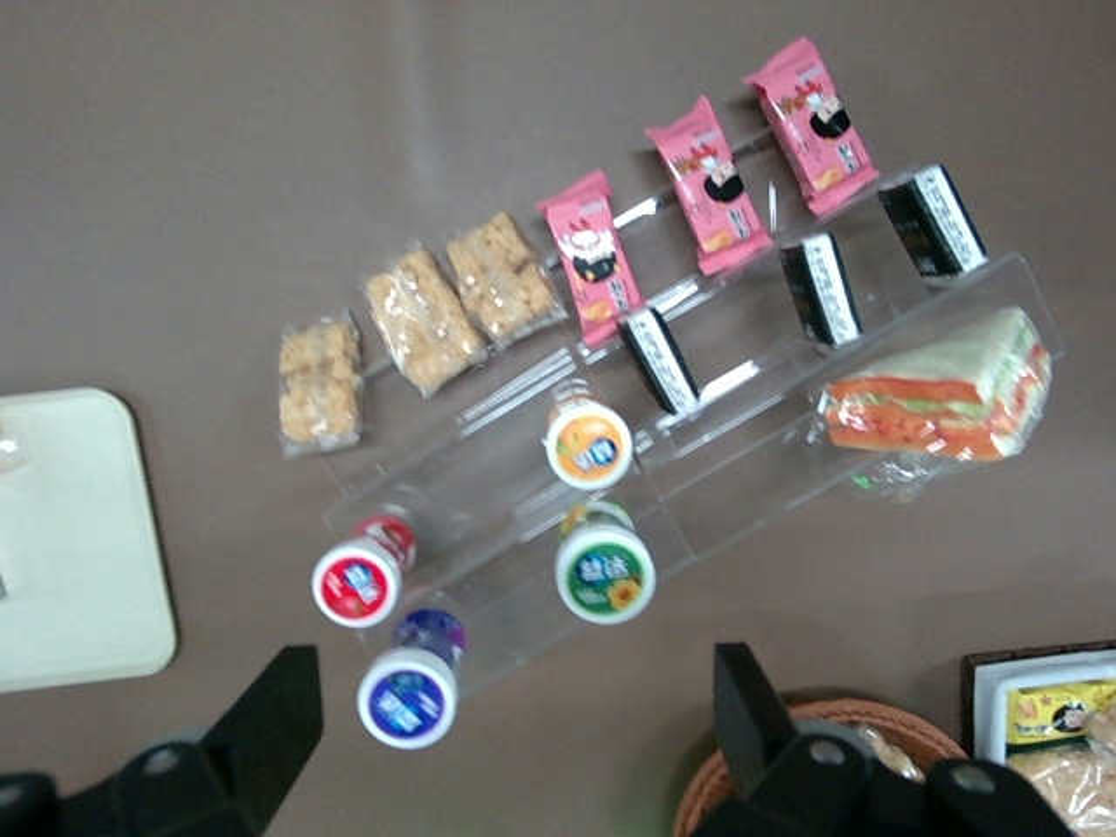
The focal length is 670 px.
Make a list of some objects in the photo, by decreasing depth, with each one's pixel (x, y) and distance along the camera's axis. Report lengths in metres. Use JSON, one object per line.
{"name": "yellow snack packet", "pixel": [1047, 715], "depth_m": 0.616}
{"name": "white plastic tray", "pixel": [86, 598], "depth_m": 0.613}
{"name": "clear plastic display rack", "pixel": [464, 466], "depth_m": 0.606}
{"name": "brown wicker basket", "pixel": [925, 743], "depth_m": 0.601}
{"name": "wrapped cracker pack", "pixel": [426, 330], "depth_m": 0.552}
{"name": "wrapped cracker pack", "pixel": [319, 396], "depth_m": 0.545}
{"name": "wrapped cracker pack", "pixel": [504, 286], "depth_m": 0.541}
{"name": "pink snack packet", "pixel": [604, 288], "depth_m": 0.523}
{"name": "pink snack packet", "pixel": [728, 231], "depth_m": 0.521}
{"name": "pink snack packet", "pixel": [796, 89], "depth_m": 0.511}
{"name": "white-capped bottle", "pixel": [408, 696], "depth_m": 0.388}
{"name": "wrapped sandwich", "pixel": [979, 391], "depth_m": 0.348}

